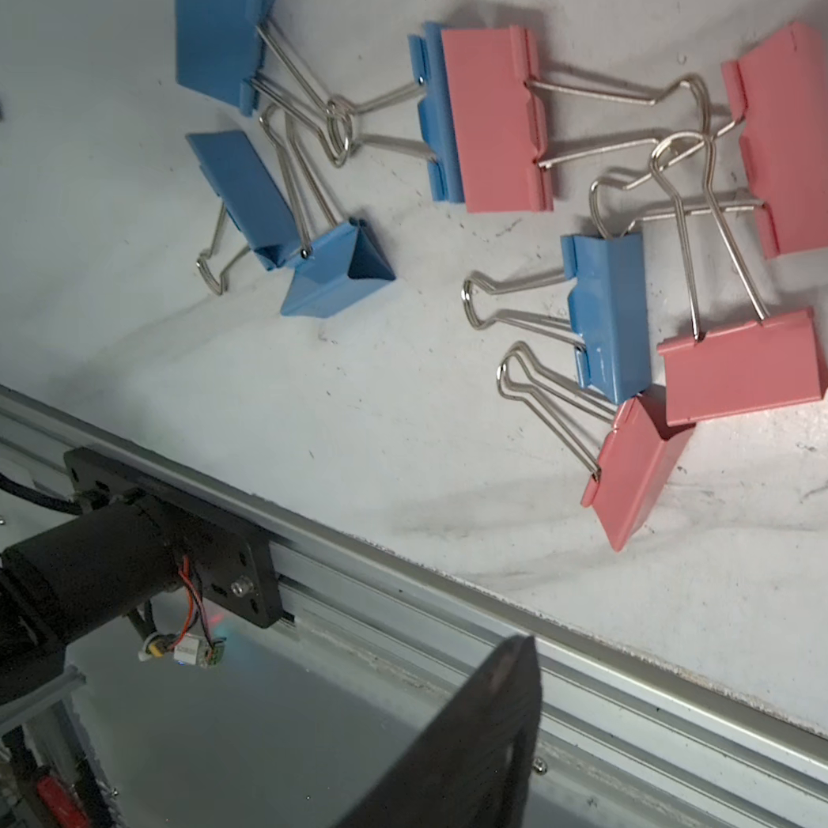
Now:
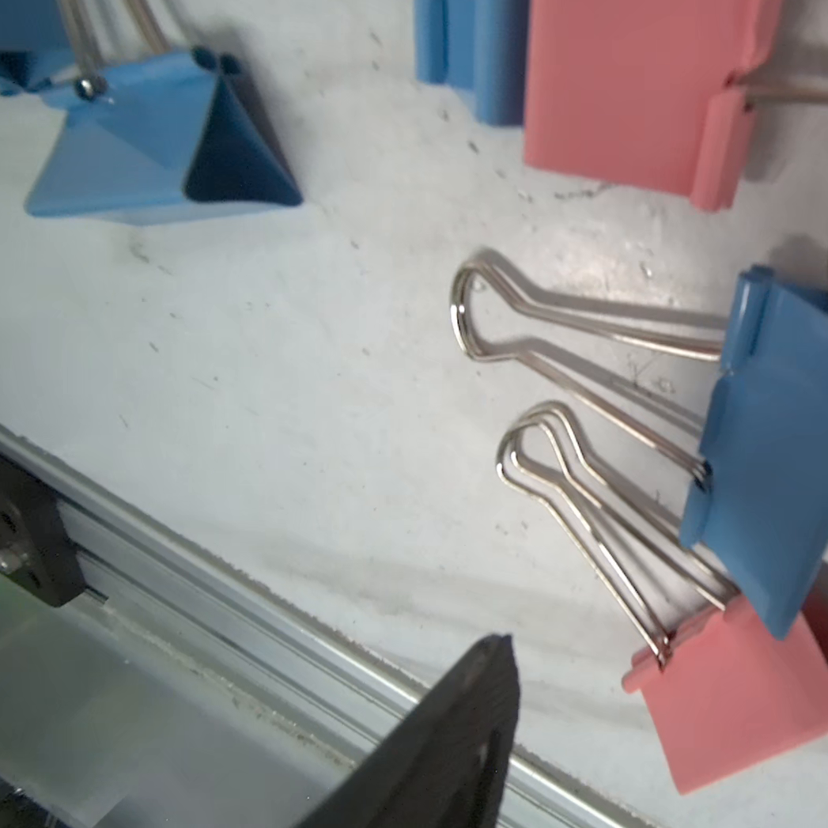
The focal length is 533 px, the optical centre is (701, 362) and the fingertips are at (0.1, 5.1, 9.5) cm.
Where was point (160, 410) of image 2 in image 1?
[332, 436]
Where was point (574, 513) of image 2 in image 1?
[539, 406]
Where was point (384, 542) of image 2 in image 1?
[453, 479]
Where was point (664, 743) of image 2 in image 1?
[606, 529]
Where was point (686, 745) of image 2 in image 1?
[614, 521]
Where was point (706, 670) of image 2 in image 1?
[614, 470]
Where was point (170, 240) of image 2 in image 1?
[337, 323]
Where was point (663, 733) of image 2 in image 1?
[604, 523]
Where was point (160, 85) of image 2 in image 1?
[334, 240]
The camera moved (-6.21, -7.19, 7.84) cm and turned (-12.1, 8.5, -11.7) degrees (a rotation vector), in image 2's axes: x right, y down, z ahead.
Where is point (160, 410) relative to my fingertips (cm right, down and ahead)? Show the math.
In image 1: (332, 436)
Lens distortion: small
Corrected for the turn = (332, 436) rotated by (12.1, -8.5, 11.7) degrees = (200, 230)
Shift in y = 230 - 410 = -180 px
Pixels from centre = 230 - 362 = -132 px
Depth = (focal length * move down - pixels from centre * move ahead) / shift = (533 * (-7.19) - (-132) * 7.84) / (-180) = (-3832.27 - (-1034.88)) / (-180) = -2797.39 / (-180) = 15.5 cm
Right of the camera = (x - centre x) * depth / focal length = (160 - 701) * 15.5 / 533 = -15.7 cm
Down from the camera = (y - centre y) * depth / focal length = (410 - 362) * 15.5 / 533 = 1.4 cm
From the fingertips = (right, down, depth) - fingertips = (-15.7, 1.4, 15.5) - (0.1, 5.1, 9.5) = (-15.8, -3.7, 6.0) cm
Between the fingers? no
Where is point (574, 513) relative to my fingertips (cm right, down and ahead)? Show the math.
In image 1: (539, 406)
Lens distortion: small
Corrected for the turn = (539, 406) rotated by (12.1, -8.5, 11.7) degrees = (451, 248)
Shift in y = 248 - 513 = -265 px
Pixels from centre = 248 - 362 = -114 px
Depth = (focal length * move down - pixels from centre * move ahead) / shift = (533 * (-7.19) - (-114) * 7.84) / (-265) = (-3832.27 - (-893.76)) / (-265) = -2938.51 / (-265) = 11.1 cm
Right of the camera ≈ -2.6 cm
Down from the camera ≈ 2.9 cm
From the fingertips = (right, down, depth) - fingertips = (-2.6, 2.9, 11.1) - (0.1, 5.1, 9.5) = (-2.7, -2.2, 1.6) cm
Between the fingers? no
